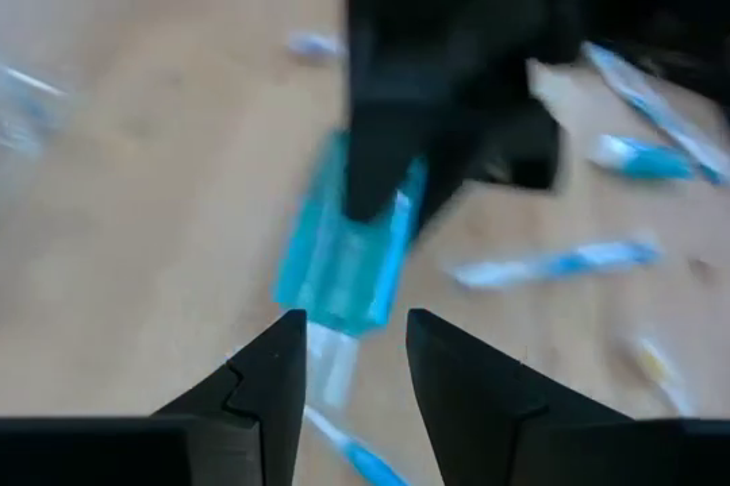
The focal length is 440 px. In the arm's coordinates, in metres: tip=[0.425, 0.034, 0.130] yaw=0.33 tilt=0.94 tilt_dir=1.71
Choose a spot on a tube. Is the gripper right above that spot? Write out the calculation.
Tube: pixel (352, 258)
Going straight down, the gripper lands at: (270, 424)
Offset right in the picture ≈ 0.002 m
Offset up in the picture ≈ 0.022 m
Picture right, in the arm's axes = (cos(yaw), sin(yaw)) = (cos(0.33), sin(0.33)) = (0.946, 0.324)
Picture up, in the arm's axes = (-sin(yaw), cos(yaw)) = (-0.324, 0.946)
Move = offset right × picture right + offset up × picture up = 0.002 × (0.946, 0.324) + 0.022 × (-0.324, 0.946) = (-0.005, 0.021) m
New position = tip + move = (0.425, 0.034) + (-0.005, 0.021) = (0.420, 0.055) m
Length of the move = √((-0.005)² + 0.021²) = 0.022 m
Lined up (within 0.02 m)? 0.022 ≥ 0.02, so no
